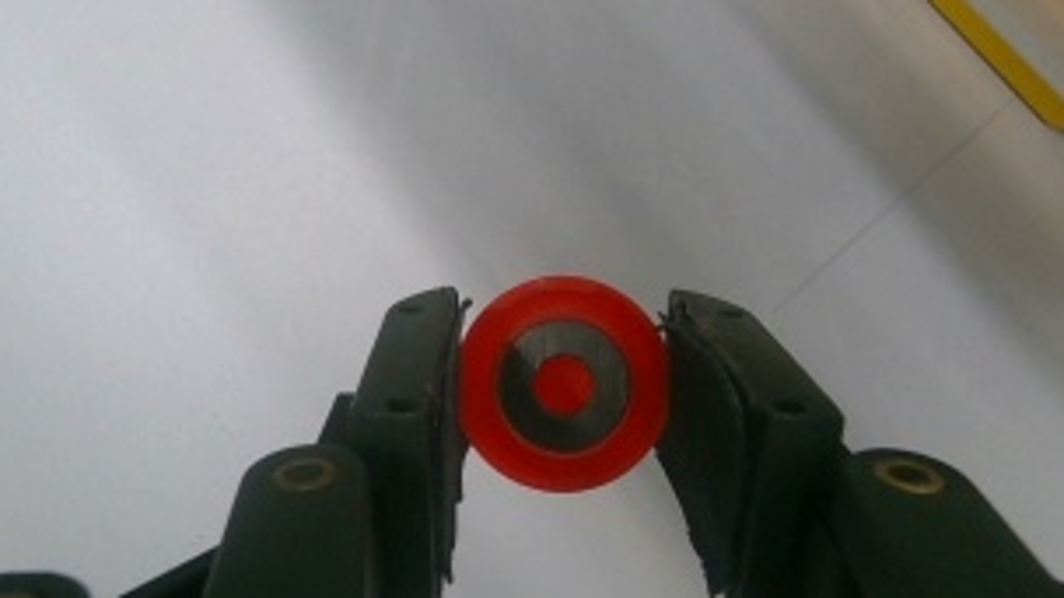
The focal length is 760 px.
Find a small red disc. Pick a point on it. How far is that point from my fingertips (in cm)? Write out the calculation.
Where the fingertips would meet: pixel (562, 379), depth ≈ 11.2 cm
Small red disc: pixel (561, 403), depth ≈ 9.1 cm
Ahead = object depth - fingertip depth = 9.1 - 11.2 = -2.1 cm
Right of the fingertips ≈ -0.2 cm
Down from the fingertips ≈ 0.2 cm
Straight-line distance = √(ahead² + right² + down²) = √((-2.1)² + (-0.2)² + 0.2²) = 2.1 cm
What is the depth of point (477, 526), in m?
0.19
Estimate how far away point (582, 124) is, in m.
0.20
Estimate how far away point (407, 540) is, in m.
0.08
